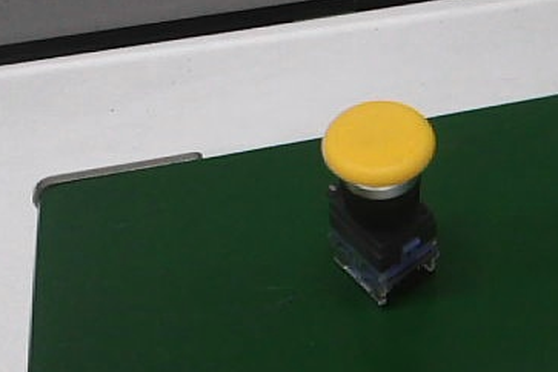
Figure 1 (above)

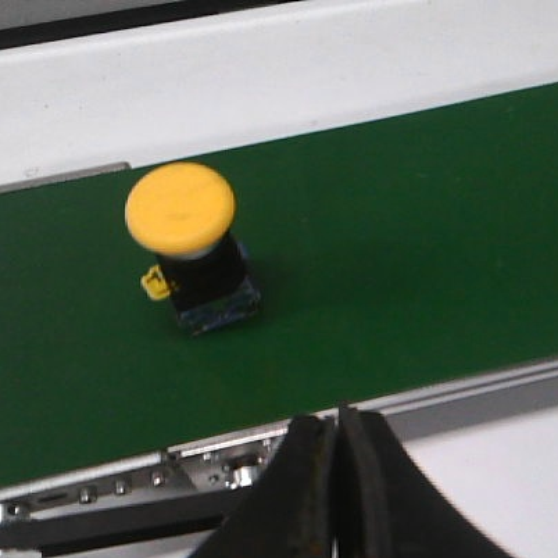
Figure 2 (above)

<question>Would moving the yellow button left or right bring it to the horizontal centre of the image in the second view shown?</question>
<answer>right</answer>
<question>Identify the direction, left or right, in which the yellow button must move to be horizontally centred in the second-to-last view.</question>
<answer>left</answer>
